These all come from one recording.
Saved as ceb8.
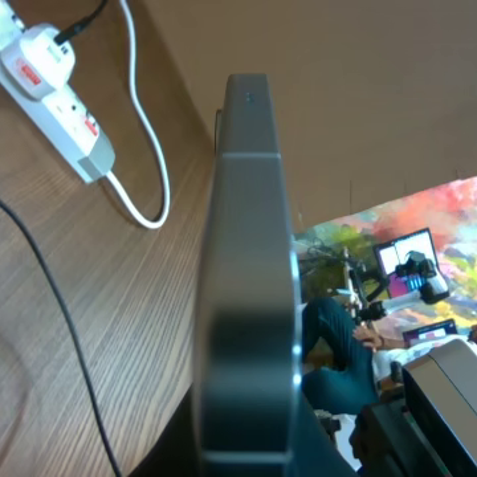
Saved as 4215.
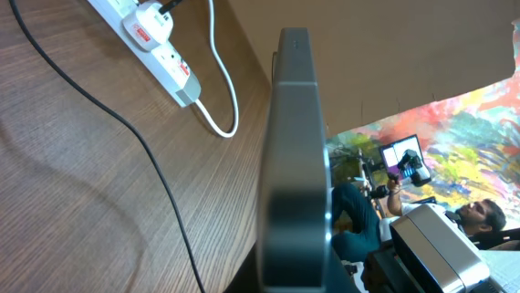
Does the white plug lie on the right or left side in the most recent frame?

Left.

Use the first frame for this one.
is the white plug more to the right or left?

Left.

